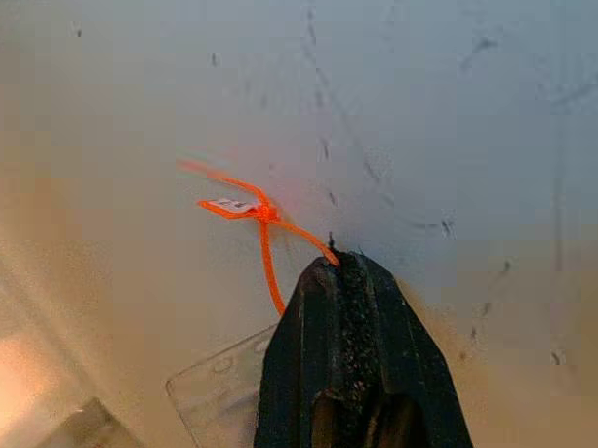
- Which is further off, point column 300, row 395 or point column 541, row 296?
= point column 541, row 296
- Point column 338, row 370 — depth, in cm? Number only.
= 6.8
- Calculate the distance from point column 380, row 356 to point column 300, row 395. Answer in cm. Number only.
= 1.6
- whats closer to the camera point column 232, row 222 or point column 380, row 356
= point column 380, row 356
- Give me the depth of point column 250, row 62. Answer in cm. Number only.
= 9.9
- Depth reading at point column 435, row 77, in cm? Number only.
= 8.1
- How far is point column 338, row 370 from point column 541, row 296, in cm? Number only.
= 5.4
